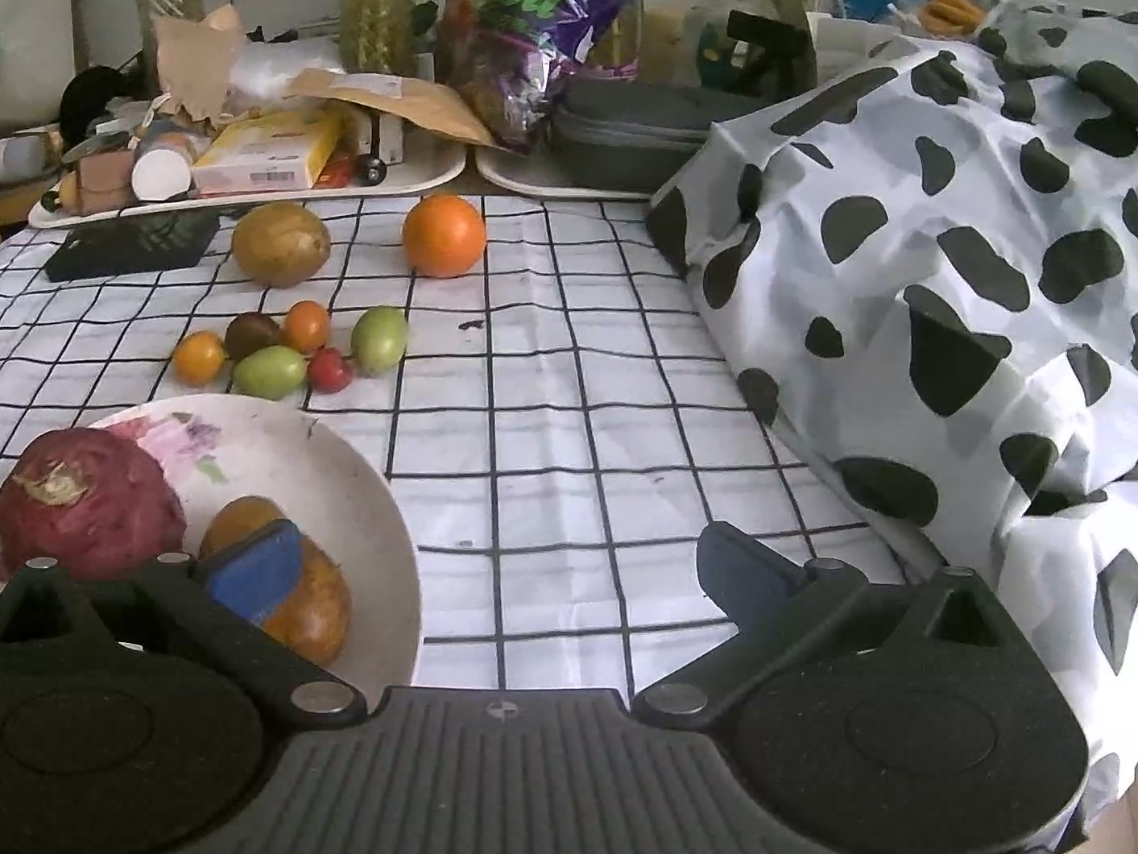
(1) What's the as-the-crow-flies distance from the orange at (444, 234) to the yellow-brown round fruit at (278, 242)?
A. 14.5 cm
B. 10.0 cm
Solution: B.
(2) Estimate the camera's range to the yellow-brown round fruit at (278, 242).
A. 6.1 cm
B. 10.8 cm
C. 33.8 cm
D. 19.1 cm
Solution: C.
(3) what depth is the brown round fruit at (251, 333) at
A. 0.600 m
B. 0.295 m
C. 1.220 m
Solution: B.
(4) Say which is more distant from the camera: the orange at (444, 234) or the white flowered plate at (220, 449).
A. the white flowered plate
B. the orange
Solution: B.
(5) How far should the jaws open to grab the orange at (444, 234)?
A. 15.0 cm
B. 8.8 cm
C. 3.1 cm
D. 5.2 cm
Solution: D.
